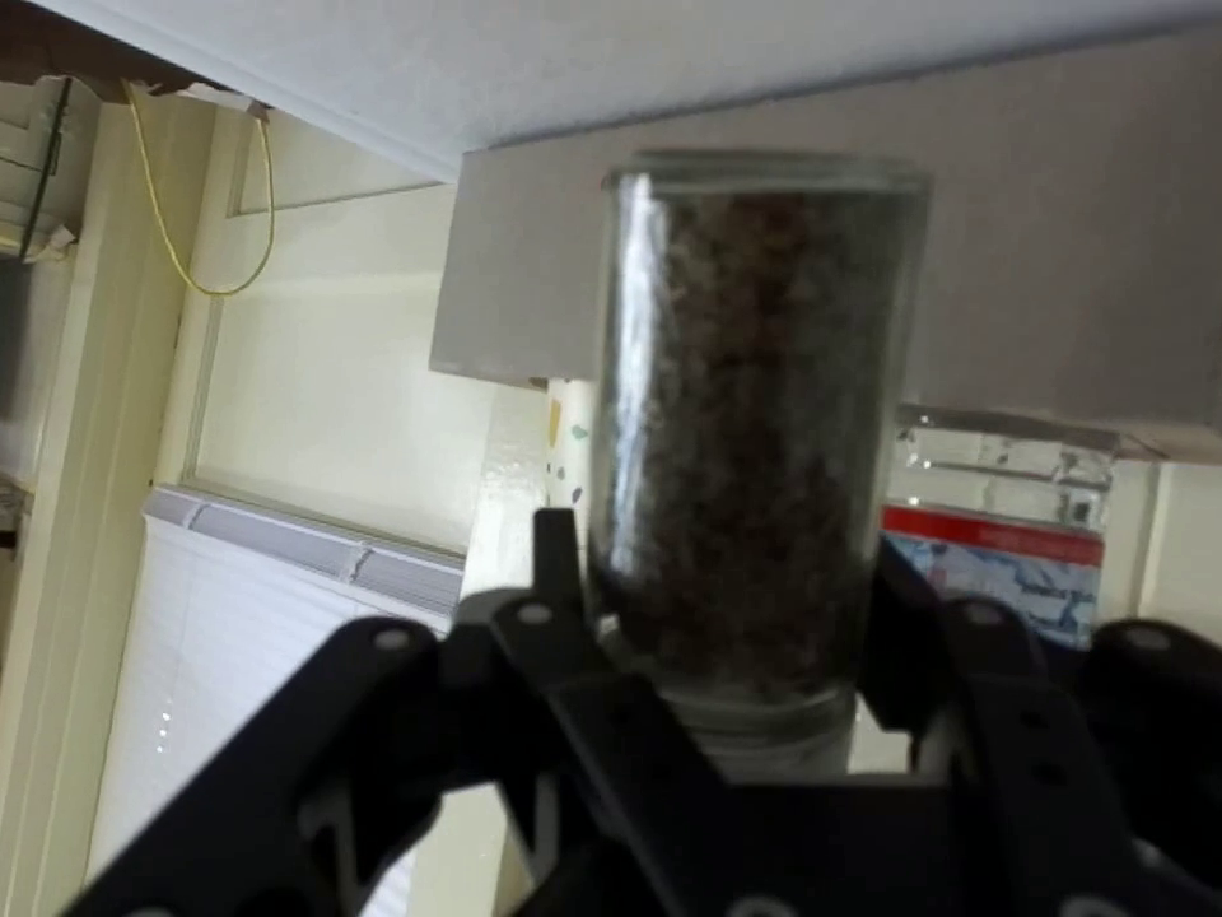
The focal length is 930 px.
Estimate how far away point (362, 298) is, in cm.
104.3
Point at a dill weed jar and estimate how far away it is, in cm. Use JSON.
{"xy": [765, 243], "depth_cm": 11.4}
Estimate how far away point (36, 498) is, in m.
1.354
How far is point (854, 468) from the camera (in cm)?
12.3
